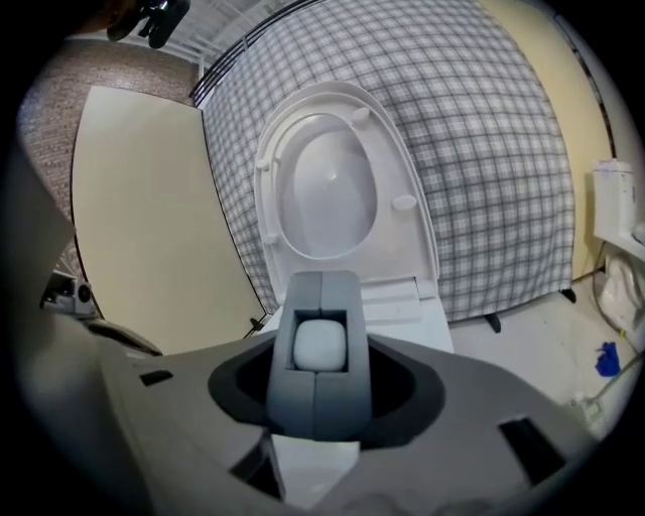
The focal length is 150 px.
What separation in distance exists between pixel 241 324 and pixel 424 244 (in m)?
1.13

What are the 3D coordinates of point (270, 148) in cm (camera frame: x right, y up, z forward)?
(-13.1, 26.9, 32.0)

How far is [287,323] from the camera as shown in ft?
0.26

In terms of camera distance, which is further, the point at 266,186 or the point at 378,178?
the point at 266,186

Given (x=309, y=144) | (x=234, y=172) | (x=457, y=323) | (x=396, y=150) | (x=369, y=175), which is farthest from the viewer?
(x=234, y=172)

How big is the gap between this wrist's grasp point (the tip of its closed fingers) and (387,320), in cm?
18.4

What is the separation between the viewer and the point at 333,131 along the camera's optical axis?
0.30m

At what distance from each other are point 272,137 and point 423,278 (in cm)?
46.9

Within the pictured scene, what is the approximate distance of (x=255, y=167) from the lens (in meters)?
0.33

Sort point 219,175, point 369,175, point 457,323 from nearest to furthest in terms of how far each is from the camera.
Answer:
point 369,175, point 457,323, point 219,175

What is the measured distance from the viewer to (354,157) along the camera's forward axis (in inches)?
11.87

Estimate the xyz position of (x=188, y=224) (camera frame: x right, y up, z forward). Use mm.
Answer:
(-811, 196, 732)

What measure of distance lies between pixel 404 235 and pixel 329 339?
246mm

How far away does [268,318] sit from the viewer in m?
1.09

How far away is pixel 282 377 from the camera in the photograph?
0.06 meters

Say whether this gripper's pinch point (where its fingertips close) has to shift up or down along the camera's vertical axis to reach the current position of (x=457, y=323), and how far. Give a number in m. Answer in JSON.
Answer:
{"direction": "down", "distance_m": 0.261}

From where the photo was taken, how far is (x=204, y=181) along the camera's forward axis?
0.83 m

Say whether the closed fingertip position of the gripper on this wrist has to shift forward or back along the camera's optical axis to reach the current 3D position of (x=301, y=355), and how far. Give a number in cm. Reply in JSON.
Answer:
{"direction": "back", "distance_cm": 4.0}

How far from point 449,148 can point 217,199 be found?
1305 millimetres

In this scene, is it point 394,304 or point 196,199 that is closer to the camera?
point 394,304

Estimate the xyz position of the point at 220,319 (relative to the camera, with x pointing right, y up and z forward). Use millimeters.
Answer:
(-650, -399, 811)

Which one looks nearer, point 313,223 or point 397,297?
point 397,297

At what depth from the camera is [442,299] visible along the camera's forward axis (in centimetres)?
52.1

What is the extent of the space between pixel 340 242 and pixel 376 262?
0.341ft

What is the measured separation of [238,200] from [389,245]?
902mm

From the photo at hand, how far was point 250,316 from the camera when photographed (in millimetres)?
1008

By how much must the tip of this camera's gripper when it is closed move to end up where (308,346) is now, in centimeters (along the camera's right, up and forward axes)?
(0.0, 0.9, -3.8)
